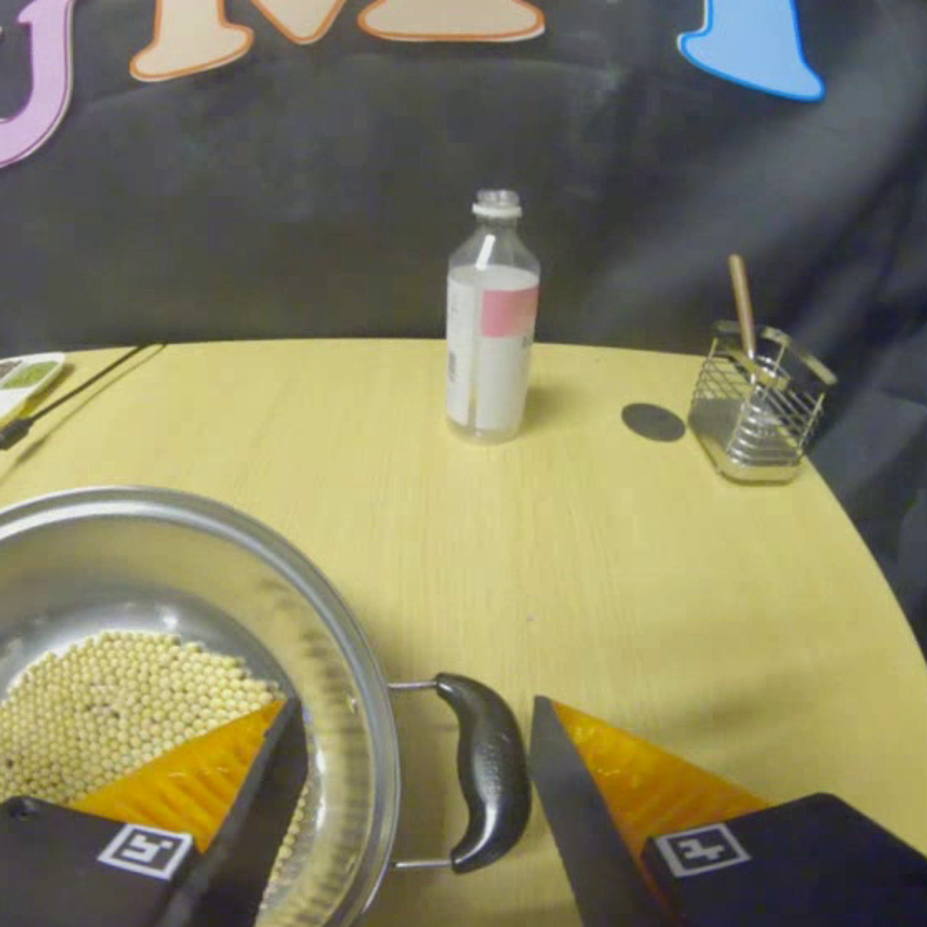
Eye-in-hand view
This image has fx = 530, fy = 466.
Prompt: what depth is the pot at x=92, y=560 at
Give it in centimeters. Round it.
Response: 23 centimeters.

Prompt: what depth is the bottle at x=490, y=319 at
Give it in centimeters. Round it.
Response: 32 centimeters.

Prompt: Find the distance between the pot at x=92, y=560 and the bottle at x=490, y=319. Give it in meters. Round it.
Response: 0.28 meters.

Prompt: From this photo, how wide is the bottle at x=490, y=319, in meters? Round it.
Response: 0.06 meters.

